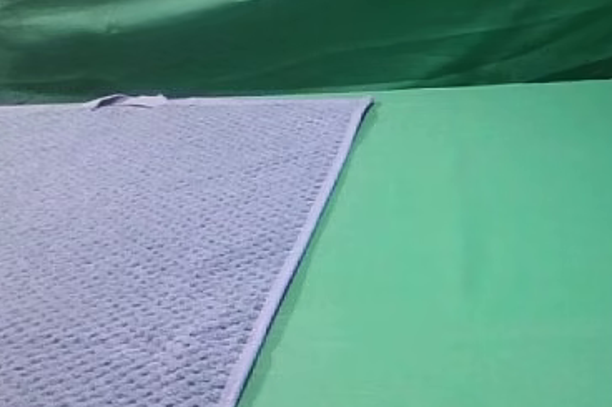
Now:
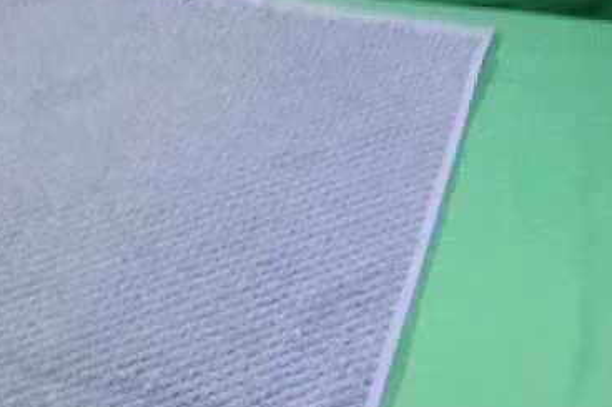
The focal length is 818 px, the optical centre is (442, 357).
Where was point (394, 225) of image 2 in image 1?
[285, 210]
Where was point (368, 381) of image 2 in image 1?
[258, 306]
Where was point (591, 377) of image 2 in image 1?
[482, 281]
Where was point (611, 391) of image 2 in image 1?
[503, 287]
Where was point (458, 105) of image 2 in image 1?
[342, 140]
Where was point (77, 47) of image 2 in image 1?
out of view
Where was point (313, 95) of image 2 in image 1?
[208, 148]
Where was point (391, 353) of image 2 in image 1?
[282, 286]
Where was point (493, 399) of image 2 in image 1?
[386, 306]
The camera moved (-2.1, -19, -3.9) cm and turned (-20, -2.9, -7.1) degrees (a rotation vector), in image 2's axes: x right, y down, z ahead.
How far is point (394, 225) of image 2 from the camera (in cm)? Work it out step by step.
Same point in image 1: (285, 210)
Lens distortion: small
Without the rotation = (285, 210) rotated by (20, 2.9, 7.1) degrees = (350, -135)
Disparity in y = -135 - 225 = -360 px
Pixels from centre = -135 - 357 = -492 px
Depth = (focal length * move down - pixels from centre * move ahead) / disparity = (818 * (-19) - (-492) * (-3.9)) / (-360) = (-15542 - 1918.8) / (-360) = -17460.8 / (-360) = 48.5 cm
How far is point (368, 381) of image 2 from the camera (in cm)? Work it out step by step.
Same point in image 1: (258, 306)
Lens distortion: small
Without the rotation = (258, 306) rotated by (20, 2.9, 7.1) degrees = (313, -20)
Disparity in y = -20 - 381 = -401 px
Pixels from centre = -20 - 357 = -377 px
Depth = (focal length * move down - pixels from centre * move ahead) / disparity = (818 * (-19) - (-377) * (-3.9)) / (-401) = (-15542 - 1470.3) / (-401) = -17012.3 / (-401) = 42.4 cm
